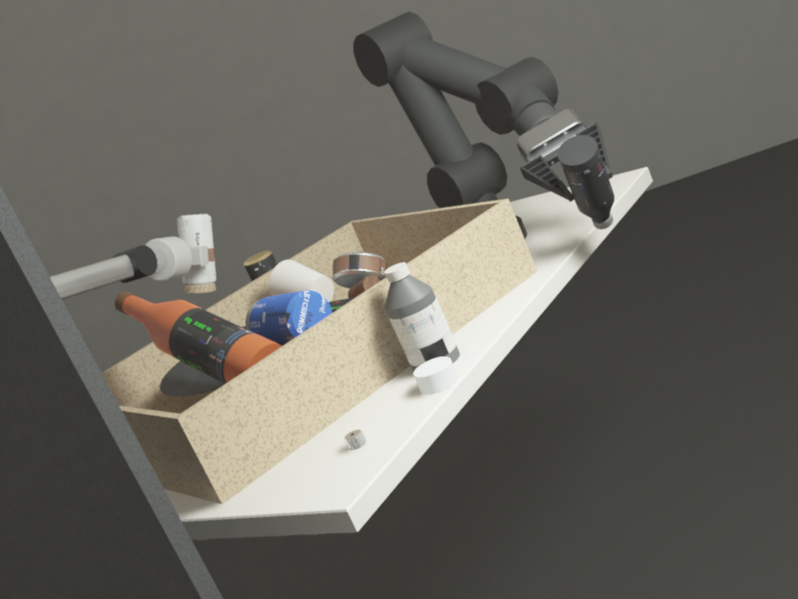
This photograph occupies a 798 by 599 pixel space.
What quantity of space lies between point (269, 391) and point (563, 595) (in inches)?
44.81

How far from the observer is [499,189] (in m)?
1.790

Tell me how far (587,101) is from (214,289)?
2926 millimetres

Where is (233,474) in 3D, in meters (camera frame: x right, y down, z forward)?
(-0.199, 0.210, 1.302)

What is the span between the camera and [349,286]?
5.647ft

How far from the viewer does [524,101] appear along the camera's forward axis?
65.05 inches

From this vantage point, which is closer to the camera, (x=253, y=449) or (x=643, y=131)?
(x=253, y=449)

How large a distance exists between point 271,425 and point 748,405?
164.5 cm

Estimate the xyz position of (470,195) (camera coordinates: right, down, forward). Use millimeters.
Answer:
(116, -166, 1747)

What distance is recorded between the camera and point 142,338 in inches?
211.51

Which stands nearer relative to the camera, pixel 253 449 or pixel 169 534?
pixel 169 534

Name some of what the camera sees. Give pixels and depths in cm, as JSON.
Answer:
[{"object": "bottle", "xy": [198, 336], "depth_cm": 141.4}]

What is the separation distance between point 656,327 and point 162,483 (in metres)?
2.174

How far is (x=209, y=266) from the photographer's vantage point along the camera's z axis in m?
1.986

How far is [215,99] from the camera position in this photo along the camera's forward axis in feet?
15.942

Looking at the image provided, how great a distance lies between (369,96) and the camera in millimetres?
4730

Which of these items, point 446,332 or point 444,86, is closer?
point 446,332

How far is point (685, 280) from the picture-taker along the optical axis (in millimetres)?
3541
